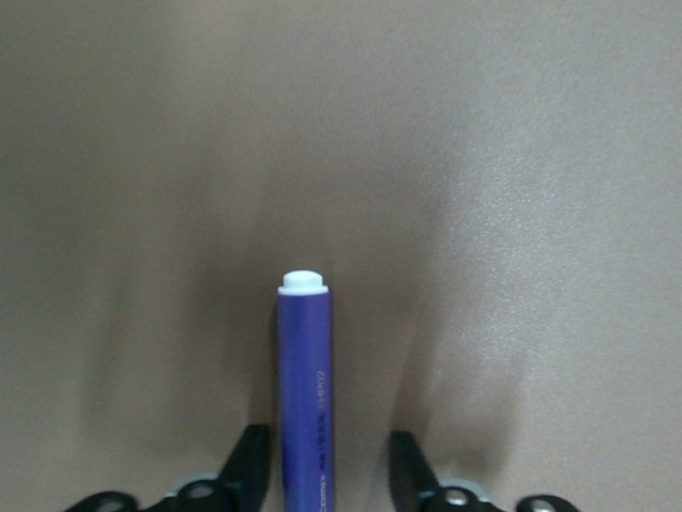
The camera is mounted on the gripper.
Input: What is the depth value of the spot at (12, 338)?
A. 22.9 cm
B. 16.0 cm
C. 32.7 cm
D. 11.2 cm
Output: B. 16.0 cm
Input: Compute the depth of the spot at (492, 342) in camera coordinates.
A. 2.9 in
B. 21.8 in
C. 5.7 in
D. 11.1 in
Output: C. 5.7 in
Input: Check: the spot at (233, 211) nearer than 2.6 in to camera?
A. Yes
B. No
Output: B. No
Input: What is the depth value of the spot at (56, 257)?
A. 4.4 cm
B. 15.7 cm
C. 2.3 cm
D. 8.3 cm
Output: B. 15.7 cm
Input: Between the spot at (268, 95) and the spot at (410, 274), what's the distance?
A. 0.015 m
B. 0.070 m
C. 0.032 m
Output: B. 0.070 m
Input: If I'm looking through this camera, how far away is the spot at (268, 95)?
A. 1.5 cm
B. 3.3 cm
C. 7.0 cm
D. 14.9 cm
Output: D. 14.9 cm
